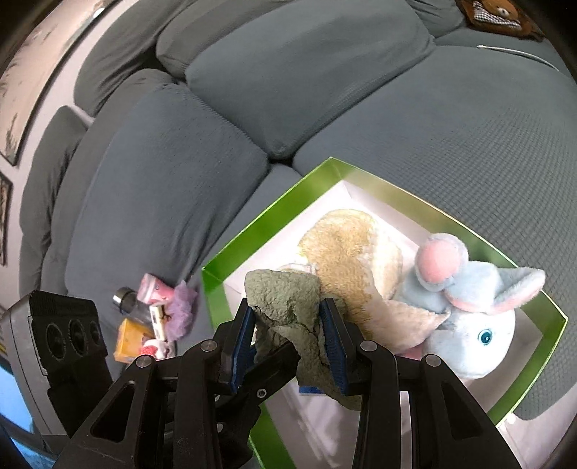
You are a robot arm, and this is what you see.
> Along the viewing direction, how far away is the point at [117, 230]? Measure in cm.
38.5
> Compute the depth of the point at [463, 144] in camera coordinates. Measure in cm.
18.8
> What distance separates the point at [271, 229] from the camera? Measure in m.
0.249
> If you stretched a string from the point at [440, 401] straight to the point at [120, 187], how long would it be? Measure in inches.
21.0
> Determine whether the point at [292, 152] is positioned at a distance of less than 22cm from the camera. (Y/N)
N.
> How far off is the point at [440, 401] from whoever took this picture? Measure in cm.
4.4
